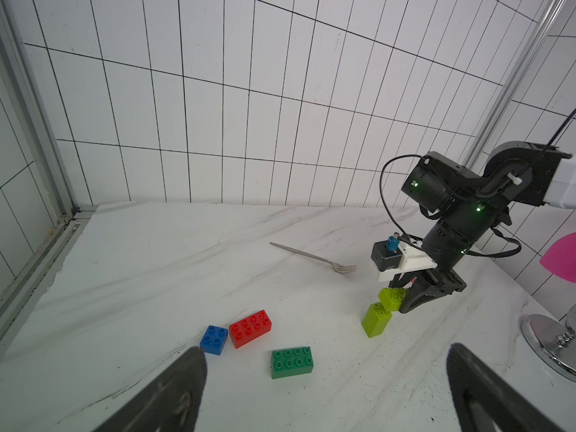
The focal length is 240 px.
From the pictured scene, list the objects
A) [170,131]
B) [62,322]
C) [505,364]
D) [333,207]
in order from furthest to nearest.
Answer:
[333,207] → [170,131] → [505,364] → [62,322]

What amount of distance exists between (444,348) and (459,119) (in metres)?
0.696

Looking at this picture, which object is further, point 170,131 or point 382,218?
point 382,218

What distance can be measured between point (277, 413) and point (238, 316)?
153 mm

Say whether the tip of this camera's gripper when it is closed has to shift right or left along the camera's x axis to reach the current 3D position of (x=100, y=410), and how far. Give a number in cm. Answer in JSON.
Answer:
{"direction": "left", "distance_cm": 23.3}

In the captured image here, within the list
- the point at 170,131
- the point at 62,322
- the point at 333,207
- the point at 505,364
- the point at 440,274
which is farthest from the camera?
the point at 333,207

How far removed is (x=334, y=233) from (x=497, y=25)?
28.67 inches

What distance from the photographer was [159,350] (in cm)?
37.9

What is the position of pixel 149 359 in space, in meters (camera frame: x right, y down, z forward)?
(-0.191, 0.189, 0.369)

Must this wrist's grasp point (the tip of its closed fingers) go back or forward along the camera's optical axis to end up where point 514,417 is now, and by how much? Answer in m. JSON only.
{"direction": "back", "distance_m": 0.041}

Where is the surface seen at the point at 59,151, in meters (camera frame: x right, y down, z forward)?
(-0.480, -0.129, 0.590)

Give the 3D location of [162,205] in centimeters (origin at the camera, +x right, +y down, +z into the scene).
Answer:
(-29.5, -2.3, 63.0)

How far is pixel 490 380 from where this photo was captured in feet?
0.211

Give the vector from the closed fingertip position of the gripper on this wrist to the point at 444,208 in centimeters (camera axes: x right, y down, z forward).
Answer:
(21.5, -6.1, 23.1)

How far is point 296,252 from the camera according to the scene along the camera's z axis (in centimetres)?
57.8

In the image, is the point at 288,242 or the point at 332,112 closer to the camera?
the point at 288,242

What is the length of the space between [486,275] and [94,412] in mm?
865

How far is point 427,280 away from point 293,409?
0.256 metres

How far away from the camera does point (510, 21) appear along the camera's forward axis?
61.9 cm

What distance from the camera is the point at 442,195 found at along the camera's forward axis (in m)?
0.312

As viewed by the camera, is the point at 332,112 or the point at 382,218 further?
the point at 382,218

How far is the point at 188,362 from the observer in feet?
0.297

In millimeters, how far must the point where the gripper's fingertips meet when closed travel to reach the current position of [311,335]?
366

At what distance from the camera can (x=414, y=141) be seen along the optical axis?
765 mm

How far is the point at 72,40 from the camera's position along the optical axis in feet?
1.634

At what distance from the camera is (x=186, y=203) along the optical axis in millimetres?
653

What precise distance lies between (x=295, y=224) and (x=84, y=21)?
54.4cm
